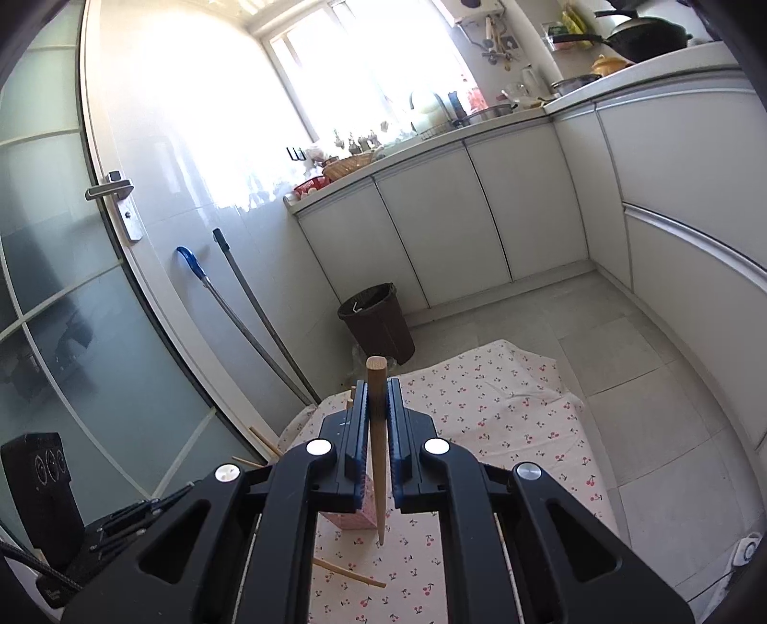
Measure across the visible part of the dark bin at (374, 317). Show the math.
Actual size ≈ 21.1 cm
Edge pixels: (354, 336), (404, 319)
Size in pixels = √((404 − 354)² + (336 − 319)²) = 53 px
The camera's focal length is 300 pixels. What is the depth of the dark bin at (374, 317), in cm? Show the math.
Distance from the camera = focal length × actual size / size in pixels = 300 × 21.1 / 53 = 119.4 cm
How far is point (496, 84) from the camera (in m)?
1.172
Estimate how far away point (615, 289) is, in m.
0.927
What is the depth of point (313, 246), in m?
1.323
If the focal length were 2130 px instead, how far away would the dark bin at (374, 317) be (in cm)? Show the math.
Distance from the camera = focal length × actual size / size in pixels = 2130 × 21.1 / 53 = 848.0 cm
